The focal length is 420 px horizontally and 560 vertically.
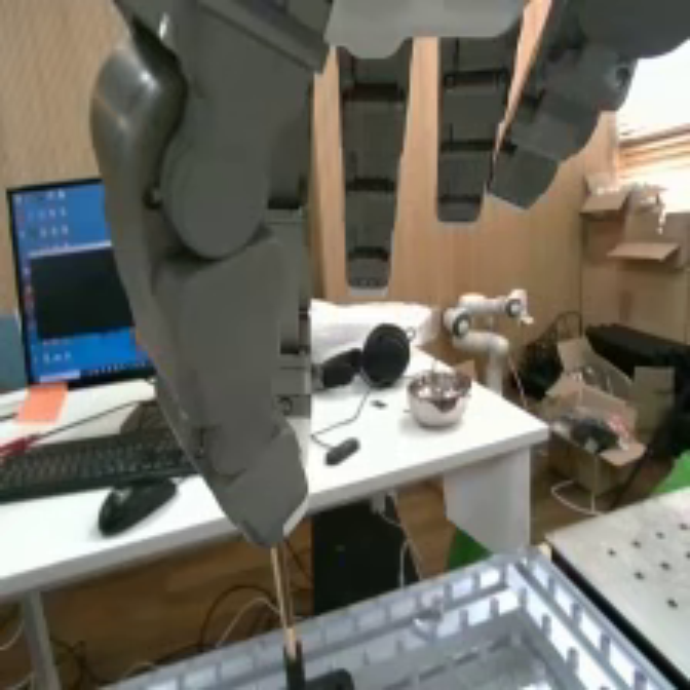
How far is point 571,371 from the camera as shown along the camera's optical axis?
2.354 meters

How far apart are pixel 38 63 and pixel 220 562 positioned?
85.24 inches

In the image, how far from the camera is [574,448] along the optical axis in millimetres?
2017

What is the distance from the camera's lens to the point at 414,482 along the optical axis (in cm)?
64.2

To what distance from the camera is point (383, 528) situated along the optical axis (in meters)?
0.977

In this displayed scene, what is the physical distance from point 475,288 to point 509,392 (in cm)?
68.3

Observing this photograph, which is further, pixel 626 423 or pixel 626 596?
pixel 626 423

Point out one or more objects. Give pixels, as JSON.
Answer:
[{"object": "black holder", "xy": [321, 679]}]

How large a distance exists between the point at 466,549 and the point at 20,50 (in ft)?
9.134

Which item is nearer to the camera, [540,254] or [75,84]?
[75,84]

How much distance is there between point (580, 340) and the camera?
7.679 feet

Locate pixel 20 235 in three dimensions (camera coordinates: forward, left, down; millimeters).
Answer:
(854, 673, -166)

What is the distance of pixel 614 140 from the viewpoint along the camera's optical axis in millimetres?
2901

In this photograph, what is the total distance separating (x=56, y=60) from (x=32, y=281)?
194.9 cm

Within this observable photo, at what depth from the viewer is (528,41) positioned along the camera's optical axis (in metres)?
2.654

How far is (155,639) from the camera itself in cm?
149.2

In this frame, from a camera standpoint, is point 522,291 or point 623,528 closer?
point 623,528

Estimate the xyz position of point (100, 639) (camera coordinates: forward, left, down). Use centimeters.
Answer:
(152.8, 91.2, 81.5)
